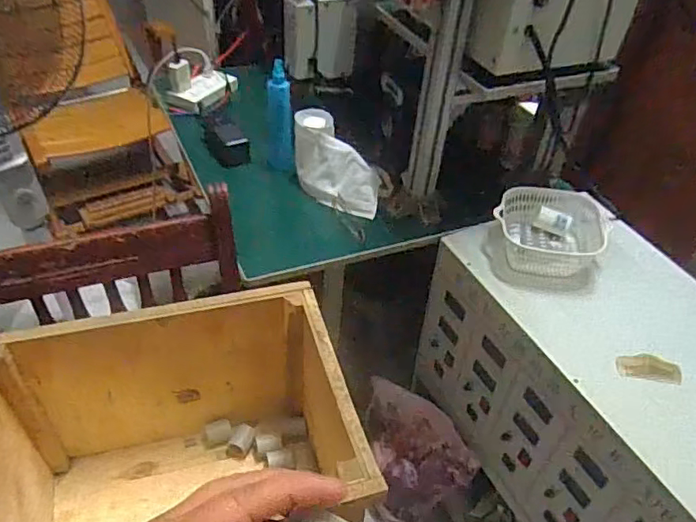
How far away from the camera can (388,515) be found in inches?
52.10

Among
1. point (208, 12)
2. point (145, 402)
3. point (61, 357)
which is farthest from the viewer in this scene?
point (208, 12)

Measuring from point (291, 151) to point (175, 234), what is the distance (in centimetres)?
39.4

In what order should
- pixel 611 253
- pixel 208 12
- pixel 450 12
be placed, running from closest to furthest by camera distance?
pixel 450 12, pixel 611 253, pixel 208 12

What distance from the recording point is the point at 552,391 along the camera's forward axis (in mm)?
852

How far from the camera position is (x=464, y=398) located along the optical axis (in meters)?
1.11

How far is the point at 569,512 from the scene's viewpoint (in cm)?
88.5

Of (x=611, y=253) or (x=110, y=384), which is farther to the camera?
(x=611, y=253)

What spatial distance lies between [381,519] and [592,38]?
1.09 metres

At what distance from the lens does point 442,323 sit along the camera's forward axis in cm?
112.0

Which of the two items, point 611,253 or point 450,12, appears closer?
point 450,12

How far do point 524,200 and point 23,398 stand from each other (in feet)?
2.81

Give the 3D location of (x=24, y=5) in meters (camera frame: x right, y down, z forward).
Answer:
(-0.664, -0.512, 1.216)

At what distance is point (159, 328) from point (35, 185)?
1012 millimetres

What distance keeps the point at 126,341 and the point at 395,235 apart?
0.55 meters

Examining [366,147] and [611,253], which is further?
[366,147]

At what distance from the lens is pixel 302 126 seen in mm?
1118

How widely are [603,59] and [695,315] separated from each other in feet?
1.43

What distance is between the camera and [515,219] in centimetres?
104.6

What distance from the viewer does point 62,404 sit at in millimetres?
712

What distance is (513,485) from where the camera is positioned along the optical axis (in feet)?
3.36

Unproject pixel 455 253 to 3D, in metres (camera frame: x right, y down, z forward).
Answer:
(0.189, -0.007, 1.016)

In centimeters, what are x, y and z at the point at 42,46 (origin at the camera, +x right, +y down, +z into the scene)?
(-66.7, -45.7, 128.0)
